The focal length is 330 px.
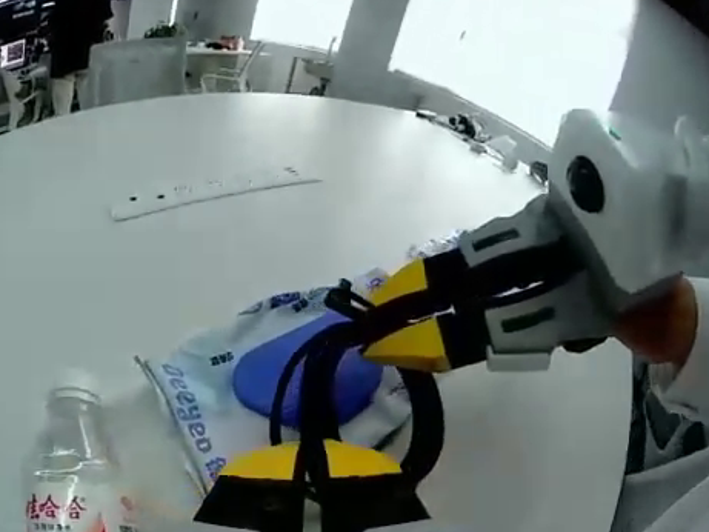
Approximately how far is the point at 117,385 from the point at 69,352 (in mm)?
49

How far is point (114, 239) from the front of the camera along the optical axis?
0.821 ft

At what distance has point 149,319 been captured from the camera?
0.203 meters

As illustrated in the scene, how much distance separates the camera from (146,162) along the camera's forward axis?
0.380m

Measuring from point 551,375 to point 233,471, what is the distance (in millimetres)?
352

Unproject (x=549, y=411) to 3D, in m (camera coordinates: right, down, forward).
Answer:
(0.204, 0.137, 0.261)

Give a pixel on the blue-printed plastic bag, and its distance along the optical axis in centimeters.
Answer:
[214, 380], 17.6 centimeters

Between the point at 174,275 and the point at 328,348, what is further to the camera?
the point at 174,275

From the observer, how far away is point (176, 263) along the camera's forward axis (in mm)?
254

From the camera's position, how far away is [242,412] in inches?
6.81

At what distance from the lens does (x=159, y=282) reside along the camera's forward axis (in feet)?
0.762

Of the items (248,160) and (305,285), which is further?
(248,160)

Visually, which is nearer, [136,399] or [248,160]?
[136,399]

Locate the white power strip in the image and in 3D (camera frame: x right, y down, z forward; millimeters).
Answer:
[214, 191], at (-167, -94, 362)

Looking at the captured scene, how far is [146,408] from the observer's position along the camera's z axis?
15.4cm

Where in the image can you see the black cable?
[309,380]

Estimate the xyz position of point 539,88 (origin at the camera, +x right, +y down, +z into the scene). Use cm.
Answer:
(134.5, -128.3, 178.4)

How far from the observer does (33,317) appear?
0.156m

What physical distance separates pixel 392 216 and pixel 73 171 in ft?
1.542

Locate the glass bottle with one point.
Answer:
(68, 506)

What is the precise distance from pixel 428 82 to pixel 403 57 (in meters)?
0.355
